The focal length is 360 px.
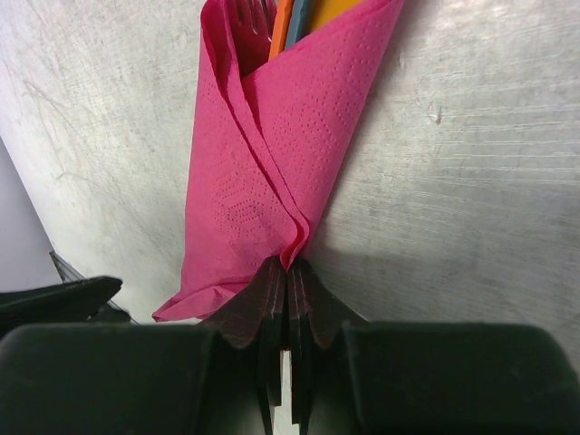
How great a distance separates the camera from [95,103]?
241 mm

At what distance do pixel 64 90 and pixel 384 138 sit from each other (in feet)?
0.900

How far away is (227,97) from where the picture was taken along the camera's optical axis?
124 mm

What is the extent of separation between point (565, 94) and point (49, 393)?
3.71 inches

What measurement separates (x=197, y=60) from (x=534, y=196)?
0.424 feet

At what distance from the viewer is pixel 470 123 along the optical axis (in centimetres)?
8.5

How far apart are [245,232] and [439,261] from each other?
0.073 meters

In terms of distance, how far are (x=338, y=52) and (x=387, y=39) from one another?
13 mm

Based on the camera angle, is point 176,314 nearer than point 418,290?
No

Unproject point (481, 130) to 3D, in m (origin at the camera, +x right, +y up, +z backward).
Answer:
(0.046, 0.020, -0.083)

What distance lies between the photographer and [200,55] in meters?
0.124

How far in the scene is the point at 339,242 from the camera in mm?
131

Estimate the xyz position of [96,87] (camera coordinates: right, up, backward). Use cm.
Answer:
(-12.4, 8.3, -22.9)

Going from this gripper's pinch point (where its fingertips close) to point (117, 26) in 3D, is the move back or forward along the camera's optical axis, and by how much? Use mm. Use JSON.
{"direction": "forward", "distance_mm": 32}

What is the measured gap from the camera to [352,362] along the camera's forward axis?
0.107ft

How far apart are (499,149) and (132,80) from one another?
0.596ft

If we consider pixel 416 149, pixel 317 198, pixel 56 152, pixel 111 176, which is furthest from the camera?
pixel 56 152

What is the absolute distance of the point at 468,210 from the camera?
0.093m

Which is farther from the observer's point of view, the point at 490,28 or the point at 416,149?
the point at 416,149

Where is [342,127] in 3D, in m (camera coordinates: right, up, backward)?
(0.016, 0.026, -0.103)

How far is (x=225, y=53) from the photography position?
0.120m

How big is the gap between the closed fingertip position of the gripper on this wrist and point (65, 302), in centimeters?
12.0

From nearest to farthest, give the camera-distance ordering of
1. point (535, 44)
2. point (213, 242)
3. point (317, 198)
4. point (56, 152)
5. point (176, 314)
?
point (535, 44) → point (317, 198) → point (213, 242) → point (176, 314) → point (56, 152)

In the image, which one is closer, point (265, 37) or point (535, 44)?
point (535, 44)

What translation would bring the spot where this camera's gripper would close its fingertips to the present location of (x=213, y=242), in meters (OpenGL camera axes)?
(-0.030, 0.007, -0.006)

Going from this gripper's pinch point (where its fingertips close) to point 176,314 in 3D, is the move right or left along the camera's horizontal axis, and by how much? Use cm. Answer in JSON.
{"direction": "left", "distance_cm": 5.4}

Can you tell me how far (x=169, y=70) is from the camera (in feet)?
0.537
